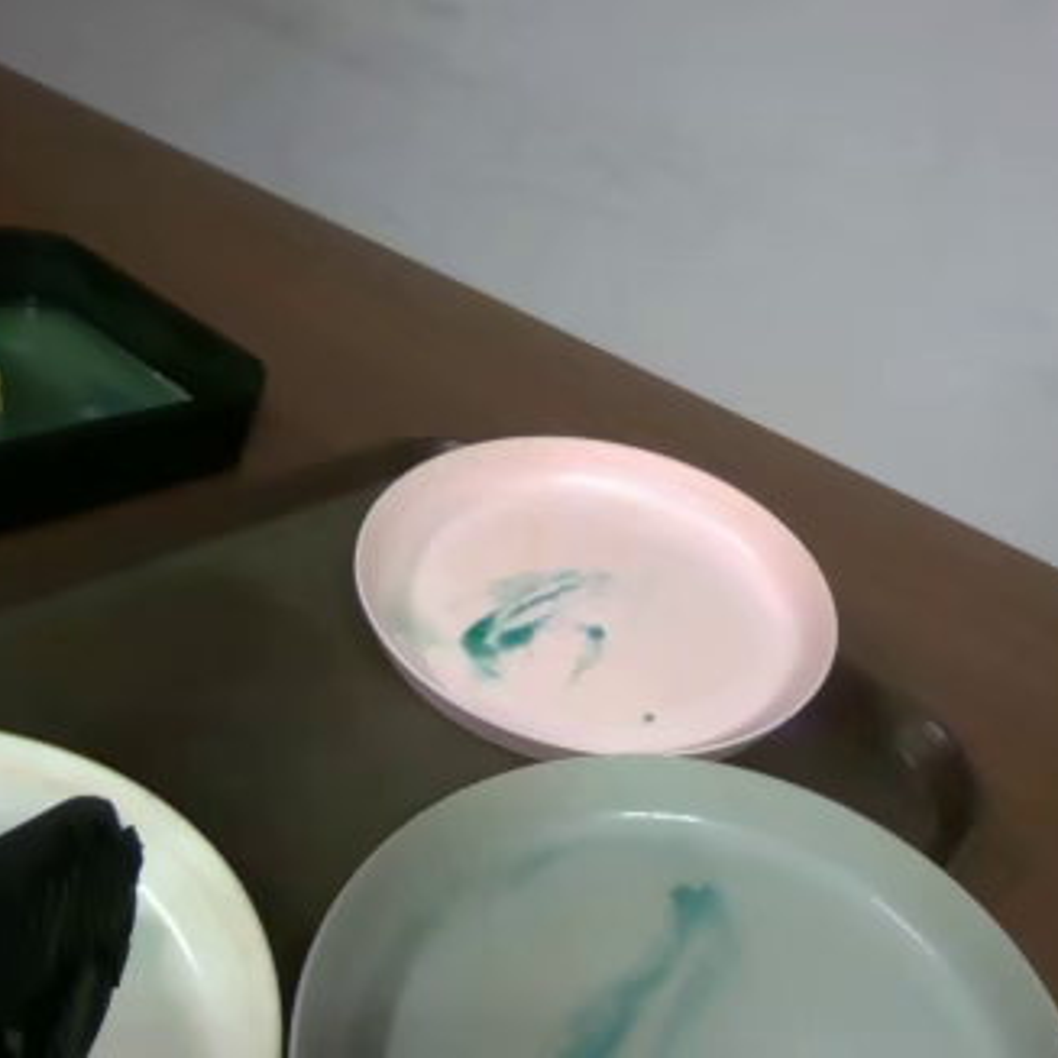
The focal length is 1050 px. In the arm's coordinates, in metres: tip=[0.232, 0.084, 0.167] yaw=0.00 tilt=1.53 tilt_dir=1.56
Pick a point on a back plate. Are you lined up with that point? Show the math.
Back plate: pixel (596, 593)
Going straight down, the gripper lands: below the picture
Error right in the picture ≈ 0.030 m
Error up in the picture ≈ 0.292 m
Picture right, in the arm's axes = (cos(yaw), sin(yaw)) = (cos(0.00), sin(0.00)) = (1.000, 0.000)
Picture up, in the arm's axes = (-sin(yaw), cos(yaw)) = (0.000, 1.000)
Move = error right × picture right + error up × picture up = 0.030 × (1.000, 0.000) + 0.292 × (0.000, 1.000) = (0.030, 0.292) m
Target = tip + move = (0.232, 0.084) + (0.030, 0.292) = (0.262, 0.376) m
Length of the move = √(0.030² + 0.292²) = 0.294 m
Lined up (within 0.02 m)? 0.294 ≥ 0.02, so no
